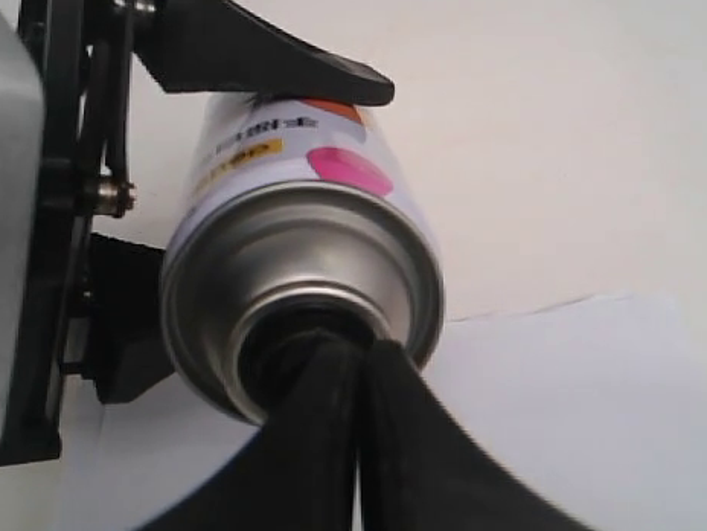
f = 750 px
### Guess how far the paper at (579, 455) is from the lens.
about 25.6cm

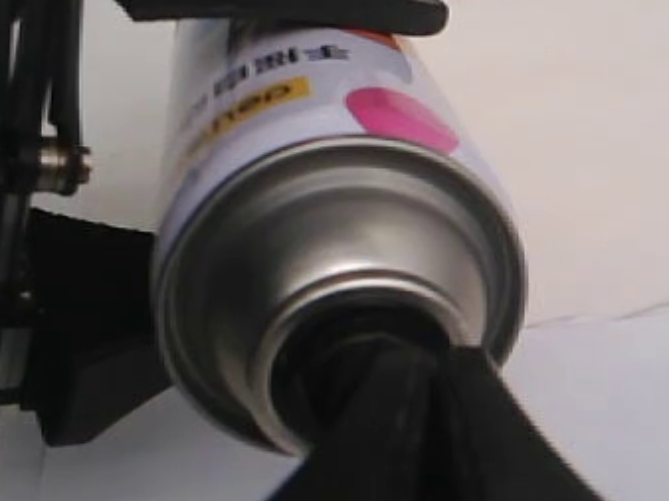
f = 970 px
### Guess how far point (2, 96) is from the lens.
about 14.5cm

